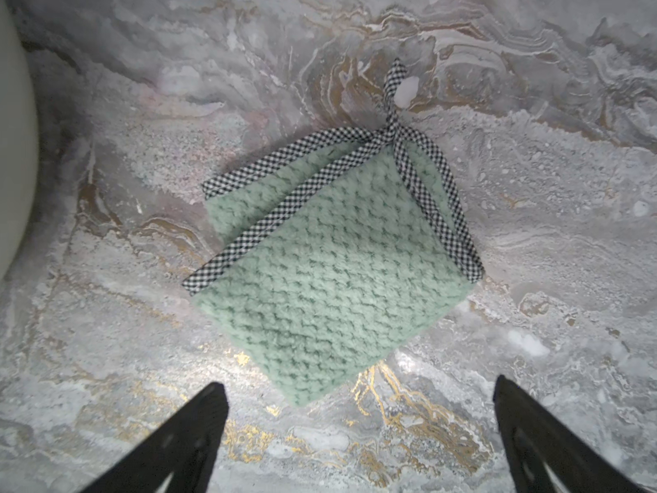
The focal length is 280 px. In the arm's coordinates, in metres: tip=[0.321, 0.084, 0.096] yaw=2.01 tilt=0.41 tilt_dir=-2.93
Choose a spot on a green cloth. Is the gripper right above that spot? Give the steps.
Green cloth: pixel (352, 278)
Spot straight below the gripper: (353, 323)
Error right in the picture ≈ -0.001 m
Error up in the picture ≈ 0.026 m
Picture right, in the arm's axes = (cos(yaw), sin(yaw)) = (cos(2.01), sin(2.01)) = (-0.425, 0.905)
Picture up, in the arm's axes = (-sin(yaw), cos(yaw)) = (-0.905, -0.425)
Move = error right · picture right + error up · picture up = -0.001 · (-0.425, 0.905) + 0.026 · (-0.905, -0.425) = (-0.023, -0.012) m
Goal = tip + move = (0.321, 0.084) + (-0.023, -0.012) = (0.298, 0.072) m
Length of the move = √((-0.023)² + (-0.012)²) = 0.026 m
Lined up (within 0.02 m)? 0.026 ≥ 0.02, so no
